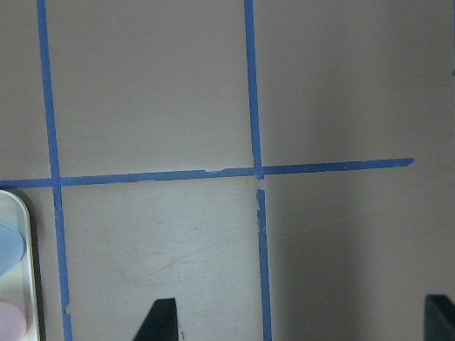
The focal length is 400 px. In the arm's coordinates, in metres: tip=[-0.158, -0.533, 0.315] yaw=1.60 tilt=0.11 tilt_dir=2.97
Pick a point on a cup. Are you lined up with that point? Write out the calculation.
Cup: at (6, 323)
Spot straight below the gripper: (274, 206)
Offset right in the image ≈ -0.304 m
Offset up in the image ≈ -0.120 m
Image right, in the arm's axes = (cos(yaw), sin(yaw)) = (cos(1.60), sin(1.60)) = (-0.029, 1.000)
Image up, in the arm's axes = (-sin(yaw), cos(yaw)) = (-1.000, -0.029)
Move = offset right × image right + offset up × image up = -0.304 × (-0.029, 1.000) + (-0.120) × (-1.000, -0.029) = (0.129, -0.301) m
New position = tip + move = (-0.158, -0.533) + (0.129, -0.301) = (-0.029, -0.834) m
Length of the move = √(0.129² + (-0.301)²) = 0.327 m
Lined up (within 0.02 m)? 0.327 ≥ 0.02, so no
